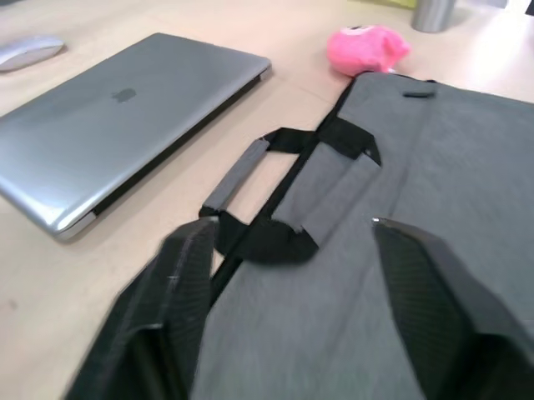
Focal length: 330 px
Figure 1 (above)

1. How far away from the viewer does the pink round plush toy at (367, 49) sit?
37.8 centimeters
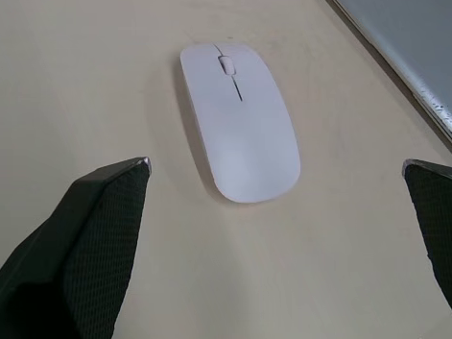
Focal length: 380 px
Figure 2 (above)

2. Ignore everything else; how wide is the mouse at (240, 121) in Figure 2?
5.6 centimeters
